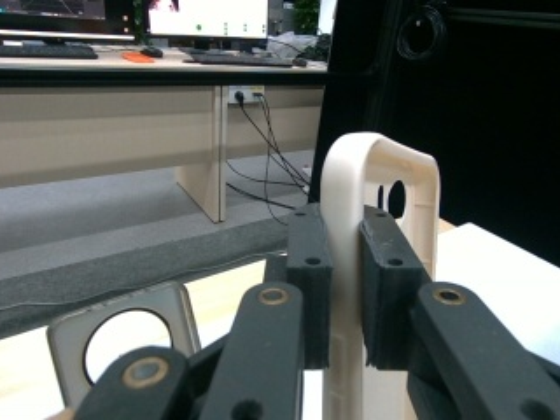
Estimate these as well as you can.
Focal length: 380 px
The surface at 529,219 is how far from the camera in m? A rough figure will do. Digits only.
1.1
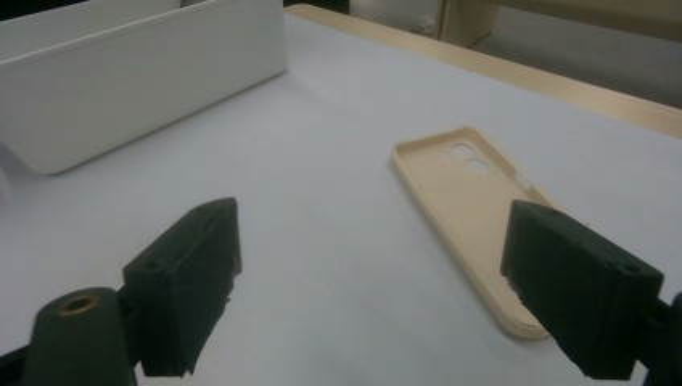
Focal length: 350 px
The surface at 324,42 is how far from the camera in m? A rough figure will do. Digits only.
0.5
